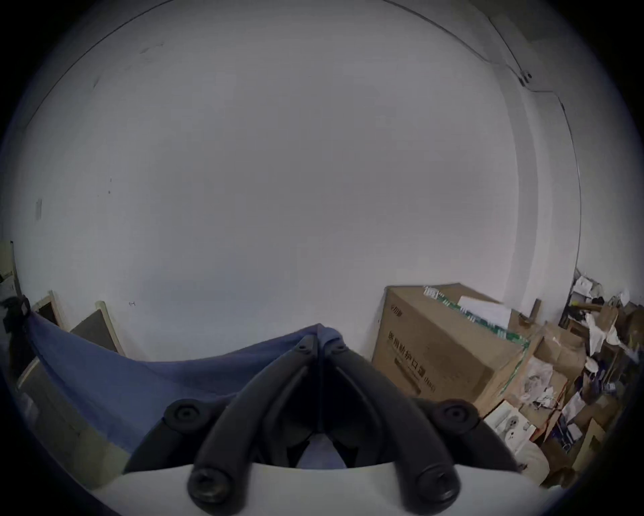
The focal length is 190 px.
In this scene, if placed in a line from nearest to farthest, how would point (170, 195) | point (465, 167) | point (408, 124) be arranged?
point (170, 195) < point (408, 124) < point (465, 167)

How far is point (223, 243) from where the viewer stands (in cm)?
65.3

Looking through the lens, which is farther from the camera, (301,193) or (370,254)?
(370,254)

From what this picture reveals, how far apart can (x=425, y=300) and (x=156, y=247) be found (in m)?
1.151

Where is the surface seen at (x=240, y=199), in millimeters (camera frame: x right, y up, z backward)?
(-294, 213, -630)

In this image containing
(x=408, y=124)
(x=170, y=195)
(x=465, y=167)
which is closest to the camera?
(x=170, y=195)

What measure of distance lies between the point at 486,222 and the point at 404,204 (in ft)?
2.100

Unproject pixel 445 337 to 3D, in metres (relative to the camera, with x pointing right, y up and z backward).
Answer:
(0.385, -0.244, -0.480)

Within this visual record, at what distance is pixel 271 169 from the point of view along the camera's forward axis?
0.627 m

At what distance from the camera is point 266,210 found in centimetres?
65.9

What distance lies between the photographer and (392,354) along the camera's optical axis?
0.760 meters

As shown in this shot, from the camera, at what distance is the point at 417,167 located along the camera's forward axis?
0.721m

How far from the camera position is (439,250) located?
83.1cm

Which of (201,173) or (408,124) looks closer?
(201,173)

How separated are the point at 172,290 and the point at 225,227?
373 mm

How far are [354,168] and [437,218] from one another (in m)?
0.465

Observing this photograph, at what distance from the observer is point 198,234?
2.043ft

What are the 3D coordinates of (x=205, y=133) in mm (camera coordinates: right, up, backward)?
(-440, 472, -533)

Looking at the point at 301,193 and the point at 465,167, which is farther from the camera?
the point at 465,167

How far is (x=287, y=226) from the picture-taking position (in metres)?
0.691

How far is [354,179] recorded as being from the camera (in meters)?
0.696

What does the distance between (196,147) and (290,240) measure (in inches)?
20.85

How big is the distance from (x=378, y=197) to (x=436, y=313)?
508 mm
